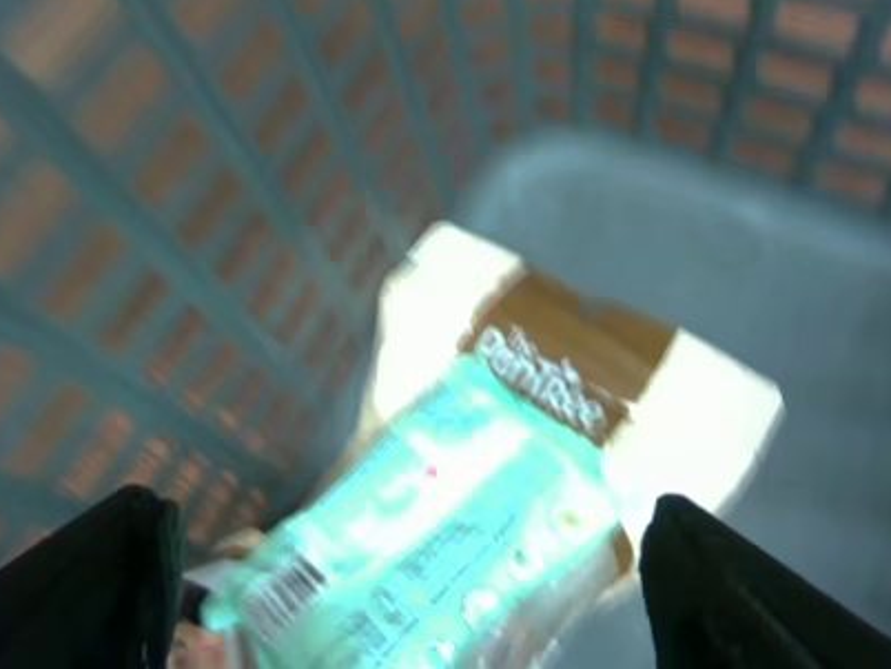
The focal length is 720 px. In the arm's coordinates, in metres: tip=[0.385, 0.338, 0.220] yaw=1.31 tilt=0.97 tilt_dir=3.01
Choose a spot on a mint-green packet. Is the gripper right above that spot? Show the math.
Mint-green packet: pixel (457, 503)
Spot straight below the gripper: (478, 601)
Error right in the picture ≈ -0.007 m
Error up in the picture ≈ 0.030 m
Picture right, in the arm's axes = (cos(yaw), sin(yaw)) = (cos(1.31), sin(1.31)) = (0.258, 0.966)
Picture up, in the arm's axes = (-sin(yaw), cos(yaw)) = (-0.966, 0.258)
Move = error right · picture right + error up · picture up = -0.007 · (0.258, 0.966) + 0.030 · (-0.966, 0.258) = (-0.031, 0.001) m
Target = tip + move = (0.385, 0.338) + (-0.031, 0.001) = (0.354, 0.339) m
Distance to move = √((-0.031)² + 0.001²) = 0.031 m
Lined up (within 0.02 m)? 0.031 ≥ 0.02, so no
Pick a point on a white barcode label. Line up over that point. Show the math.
White barcode label: pixel (280, 592)
Spot straight below the gripper: (478, 601)
Error right in the picture ≈ -0.062 m
Error up in the picture ≈ 0.003 m
Picture right, in the arm's axes = (cos(yaw), sin(yaw)) = (cos(1.31), sin(1.31)) = (0.258, 0.966)
Picture up, in the arm's axes = (-sin(yaw), cos(yaw)) = (-0.966, 0.258)
Move = error right · picture right + error up · picture up = -0.062 · (0.258, 0.966) + 0.003 · (-0.966, 0.258) = (-0.019, -0.059) m
Target = tip + move = (0.385, 0.338) + (-0.019, -0.059) = (0.366, 0.279) m
Distance to move = √((-0.019)² + (-0.059)²) = 0.062 m
Lined up before moving (within 0.02 m)? 0.062 ≥ 0.02, so no
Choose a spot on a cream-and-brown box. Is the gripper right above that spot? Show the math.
Cream-and-brown box: pixel (579, 342)
Spot straight below the gripper: (478, 601)
Error right in the picture ≈ 0.040 m
Error up in the picture ≈ 0.095 m
Picture right, in the arm's axes = (cos(yaw), sin(yaw)) = (cos(1.31), sin(1.31)) = (0.258, 0.966)
Picture up, in the arm's axes = (-sin(yaw), cos(yaw)) = (-0.966, 0.258)
Move = error right · picture right + error up · picture up = 0.040 · (0.258, 0.966) + 0.095 · (-0.966, 0.258) = (-0.081, 0.063) m
Target = tip + move = (0.385, 0.338) + (-0.081, 0.063) = (0.304, 0.401) m
Distance to move = √((-0.081)² + 0.063²) = 0.103 m
Lined up (within 0.02 m)? 0.103 ≥ 0.02, so no
